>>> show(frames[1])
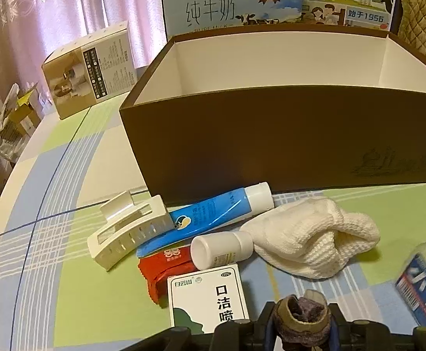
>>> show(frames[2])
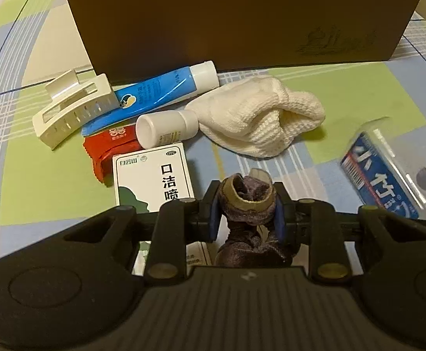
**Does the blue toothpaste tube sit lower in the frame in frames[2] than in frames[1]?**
No.

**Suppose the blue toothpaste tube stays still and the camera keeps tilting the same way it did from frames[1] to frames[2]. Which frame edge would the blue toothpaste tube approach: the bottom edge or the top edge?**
The top edge.

